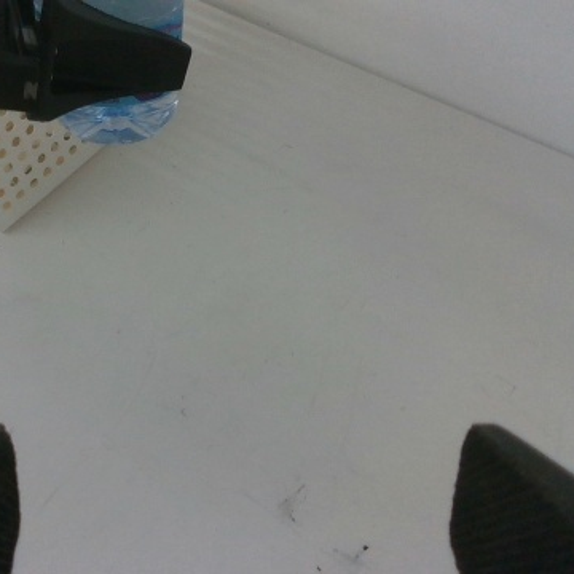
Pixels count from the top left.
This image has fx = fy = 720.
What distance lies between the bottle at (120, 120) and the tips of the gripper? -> 23.0 cm
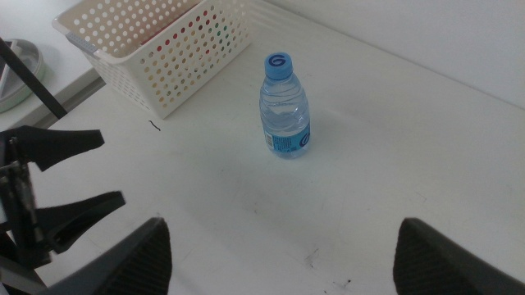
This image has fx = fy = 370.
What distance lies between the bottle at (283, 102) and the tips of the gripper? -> 33.7 cm
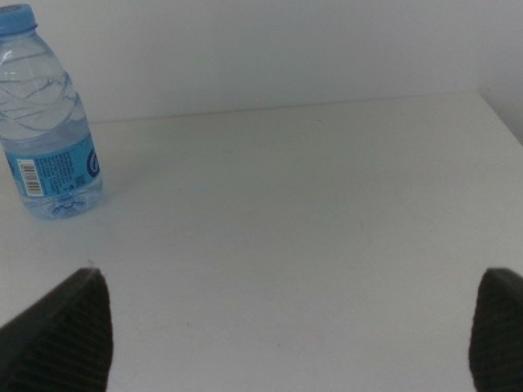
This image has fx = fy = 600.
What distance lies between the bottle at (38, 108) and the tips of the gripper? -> 36.9 cm
